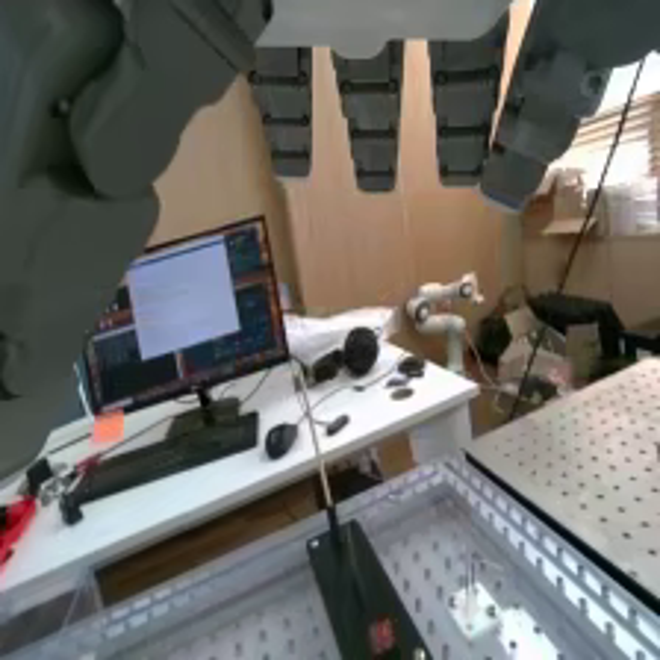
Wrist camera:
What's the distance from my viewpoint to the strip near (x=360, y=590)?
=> ~0.400 m
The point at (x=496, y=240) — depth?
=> ~3.179 m
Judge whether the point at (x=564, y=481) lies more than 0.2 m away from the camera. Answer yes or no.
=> yes
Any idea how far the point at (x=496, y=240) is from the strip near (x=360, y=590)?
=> ~3.134 m
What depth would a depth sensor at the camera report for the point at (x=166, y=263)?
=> ~1.093 m
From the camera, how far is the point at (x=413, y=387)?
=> ~1.015 m
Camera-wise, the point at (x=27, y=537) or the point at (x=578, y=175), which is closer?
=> the point at (x=27, y=537)
